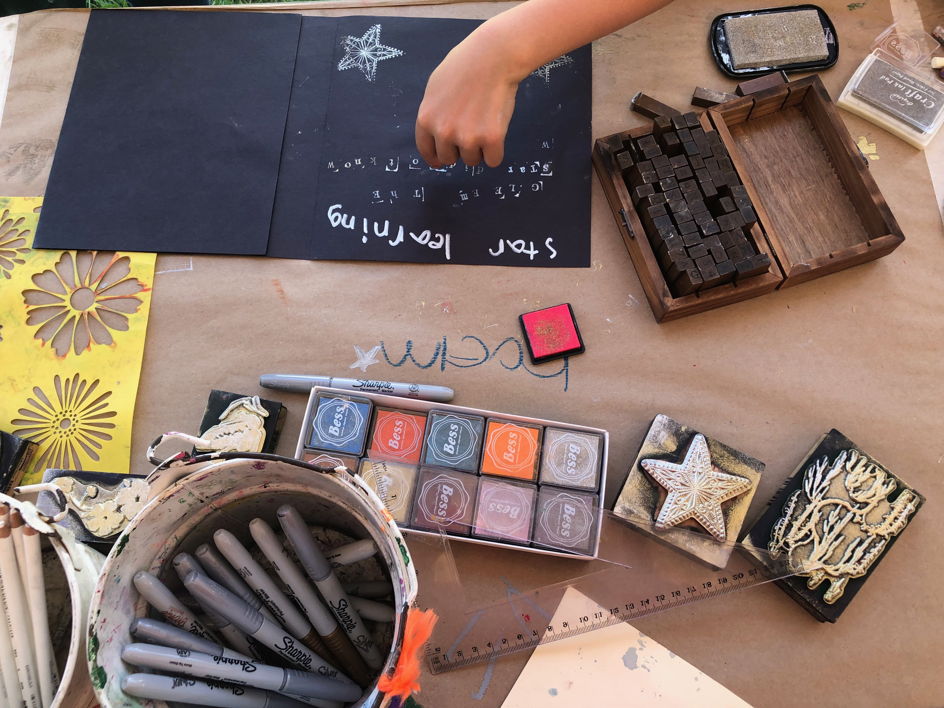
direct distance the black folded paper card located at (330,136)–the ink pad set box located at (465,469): 28 cm
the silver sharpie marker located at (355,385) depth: 47 cm
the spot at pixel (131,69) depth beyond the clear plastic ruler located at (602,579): 11 cm
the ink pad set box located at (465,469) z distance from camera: 45 cm
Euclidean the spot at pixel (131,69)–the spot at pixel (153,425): 29 cm
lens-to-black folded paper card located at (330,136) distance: 54 cm
